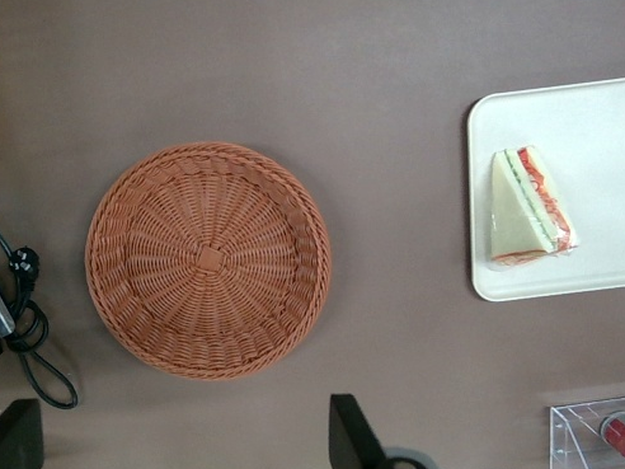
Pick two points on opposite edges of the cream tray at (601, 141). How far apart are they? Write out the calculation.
True size ≈ 26.7 cm
Edges: (559, 87), (563, 294)
Size in pixels = sqrt((563 - 559)^2 + (294 - 87)^2) = 207 px
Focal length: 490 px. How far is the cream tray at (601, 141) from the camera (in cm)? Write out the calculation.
Depth = focal length * true size / size in pixels = 490 * 26.7 / 207 = 63.2 cm
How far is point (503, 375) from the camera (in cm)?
67.8
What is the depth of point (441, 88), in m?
0.599
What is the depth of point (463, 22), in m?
0.583
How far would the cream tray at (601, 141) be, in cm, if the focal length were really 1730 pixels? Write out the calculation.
Depth = focal length * true size / size in pixels = 1730 * 26.7 / 207 = 223.1 cm
